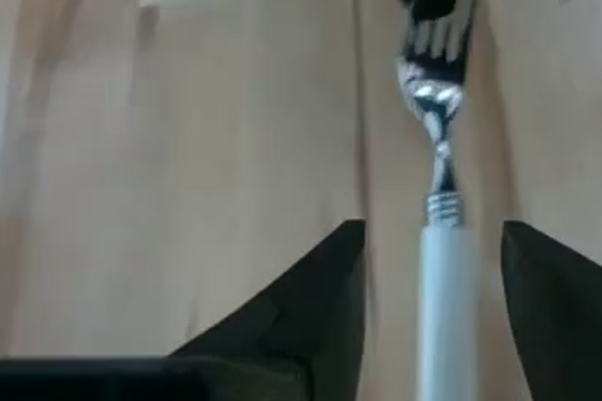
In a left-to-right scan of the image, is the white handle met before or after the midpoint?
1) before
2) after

2) after

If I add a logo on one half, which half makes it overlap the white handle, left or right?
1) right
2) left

1) right

